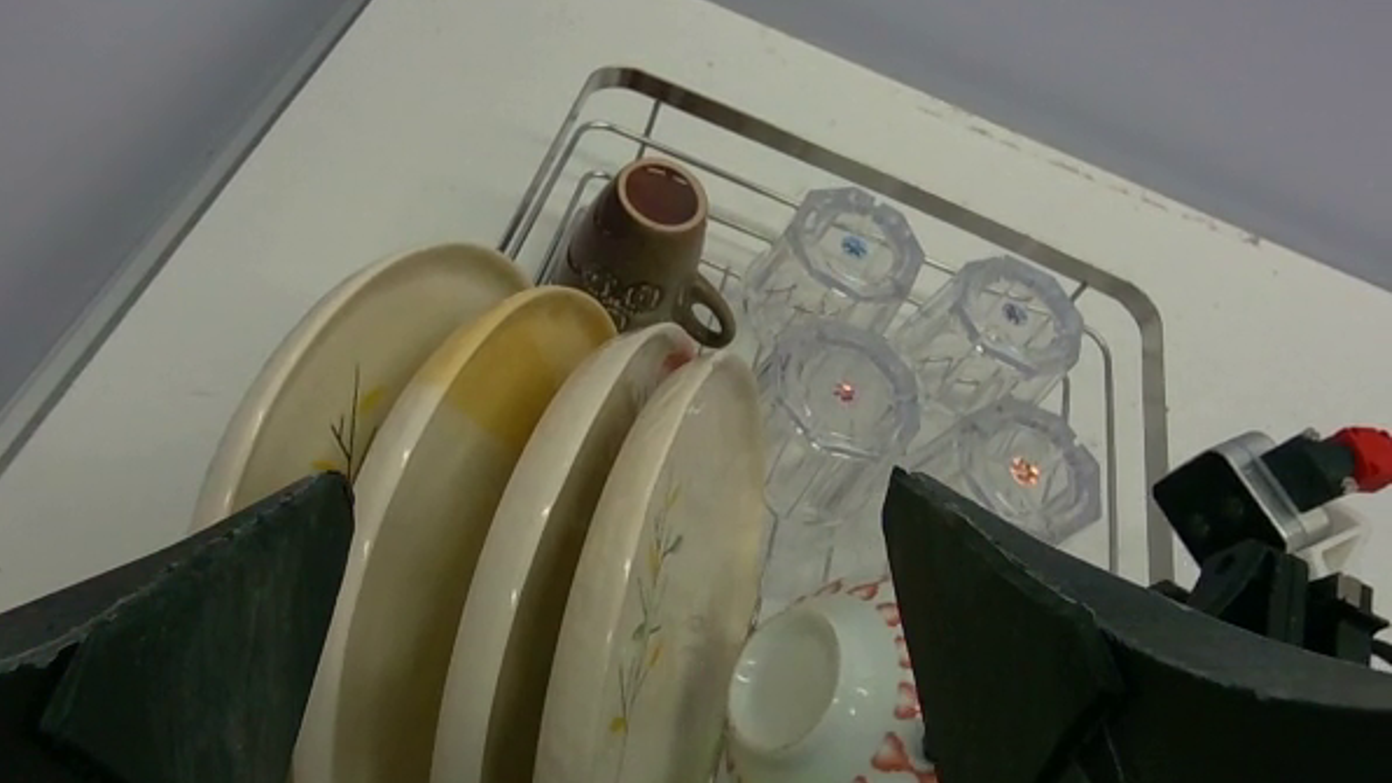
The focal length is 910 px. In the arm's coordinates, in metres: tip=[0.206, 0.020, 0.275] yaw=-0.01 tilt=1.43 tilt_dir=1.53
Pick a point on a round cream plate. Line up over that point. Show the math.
Round cream plate: at (522, 578)
Spot straight below the gripper: (542, 664)
Error right in the image ≈ -0.007 m
Error up in the image ≈ 0.014 m
Image right, in the arm's axes = (cos(yaw), sin(yaw)) = (cos(-0.01), sin(-0.01)) = (1.000, -0.010)
Image up, in the arm's axes = (-sin(yaw), cos(yaw)) = (0.010, 1.000)
Move = error right × image right + error up × image up = -0.007 × (1.000, -0.010) + 0.014 × (0.010, 1.000) = (-0.007, 0.014) m
Target = tip + move = (0.206, 0.020) + (-0.007, 0.014) = (0.199, 0.034) m
Length of the move = √((-0.007)² + 0.014²) = 0.016 m
Already lined up (within 0.02 m)? 0.016 < 0.02, so yes
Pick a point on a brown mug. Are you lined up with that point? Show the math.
Brown mug: at (636, 241)
Spot straight below the gripper: (542, 664)
Error right in the image ≈ 0.039 m
Error up in the image ≈ 0.207 m
Image right, in the arm's axes = (cos(yaw), sin(yaw)) = (cos(-0.01), sin(-0.01)) = (1.000, -0.010)
Image up, in the arm's axes = (-sin(yaw), cos(yaw)) = (0.010, 1.000)
Move = error right × image right + error up × image up = 0.039 × (1.000, -0.010) + 0.207 × (0.010, 1.000) = (0.041, 0.207) m
Target = tip + move = (0.206, 0.020) + (0.041, 0.207) = (0.247, 0.227) m
Length of the move = √(0.041² + 0.207²) = 0.211 m
Lined up (within 0.02 m)? 0.211 ≥ 0.02, so no
